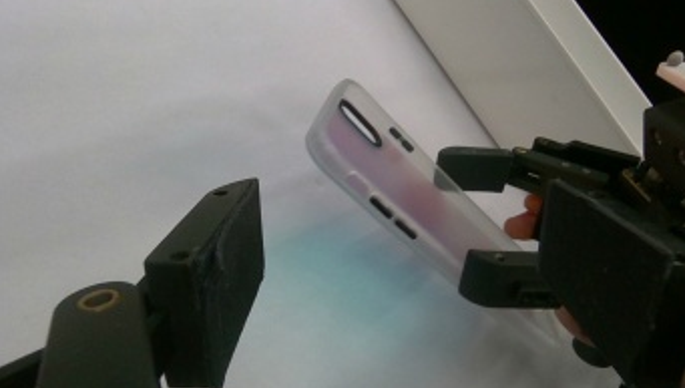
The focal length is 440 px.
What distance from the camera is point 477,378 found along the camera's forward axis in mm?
261

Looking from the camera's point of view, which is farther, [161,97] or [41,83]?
[161,97]

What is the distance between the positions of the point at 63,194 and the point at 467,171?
0.625 feet

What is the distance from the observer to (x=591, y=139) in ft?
1.07

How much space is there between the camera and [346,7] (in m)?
0.36

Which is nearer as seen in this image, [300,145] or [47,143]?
[47,143]

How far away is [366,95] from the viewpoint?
213 mm

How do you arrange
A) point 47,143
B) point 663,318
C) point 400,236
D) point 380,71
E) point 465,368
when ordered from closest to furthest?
point 663,318
point 400,236
point 47,143
point 465,368
point 380,71

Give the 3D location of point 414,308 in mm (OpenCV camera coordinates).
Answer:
(44, 69, 260)

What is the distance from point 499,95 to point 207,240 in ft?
1.13

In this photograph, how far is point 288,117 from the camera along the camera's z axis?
0.27m

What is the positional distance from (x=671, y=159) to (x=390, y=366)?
166 millimetres

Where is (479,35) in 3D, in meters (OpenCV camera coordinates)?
(0.113, -0.131, 0.358)

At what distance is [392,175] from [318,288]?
0.08m

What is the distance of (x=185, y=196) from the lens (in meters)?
0.22

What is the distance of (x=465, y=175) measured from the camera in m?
0.23

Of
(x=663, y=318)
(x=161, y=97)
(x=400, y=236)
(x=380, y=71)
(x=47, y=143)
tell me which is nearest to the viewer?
(x=663, y=318)

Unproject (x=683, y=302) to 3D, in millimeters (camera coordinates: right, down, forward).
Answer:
(54, 17, 66)

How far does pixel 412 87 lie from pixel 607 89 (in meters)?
0.18

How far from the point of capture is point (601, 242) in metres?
0.08

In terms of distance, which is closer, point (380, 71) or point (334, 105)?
point (334, 105)

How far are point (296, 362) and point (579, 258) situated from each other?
0.507 feet

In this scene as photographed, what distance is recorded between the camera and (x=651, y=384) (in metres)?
0.07
